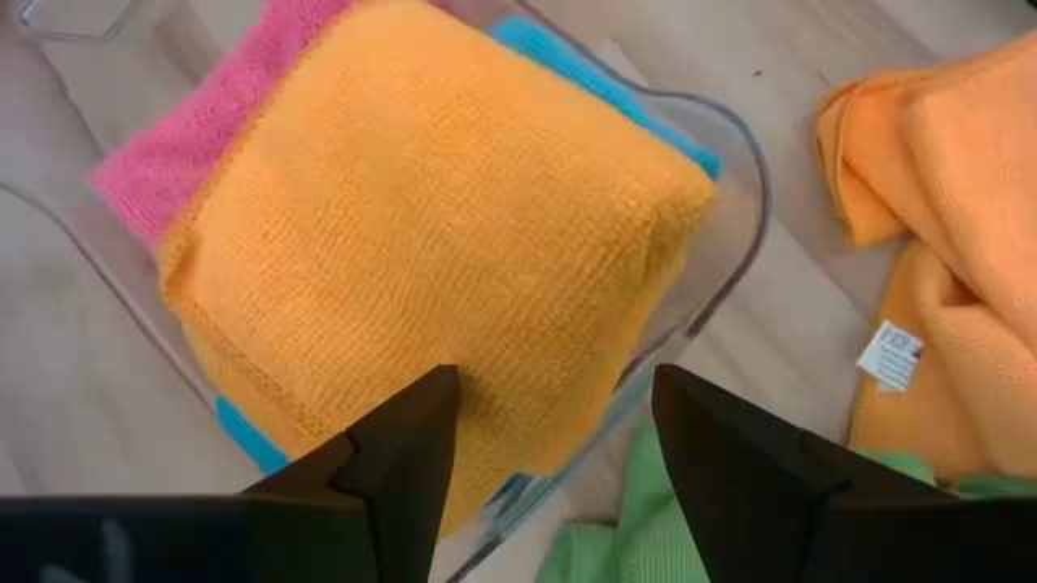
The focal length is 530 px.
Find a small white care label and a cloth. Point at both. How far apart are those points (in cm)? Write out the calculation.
Small white care label: at (887, 361), depth ≈ 20.8 cm
Cloth: at (149, 177), depth ≈ 21.5 cm
Difference in the image plane ≈ 30.7 cm
Depth difference = 21.5 - 20.8 = 0.7 cm
Distance = sqrt(difference in the image plane^2 + depth difference^2) = sqrt(30.7^2 + 0.7^2) = 30.7 cm
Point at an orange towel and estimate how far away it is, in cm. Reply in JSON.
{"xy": [927, 135], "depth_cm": 19.5}
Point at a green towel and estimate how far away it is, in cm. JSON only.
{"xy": [639, 551], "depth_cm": 21.4}
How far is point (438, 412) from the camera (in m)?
0.085
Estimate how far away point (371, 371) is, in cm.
11.3
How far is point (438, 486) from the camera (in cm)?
8.8
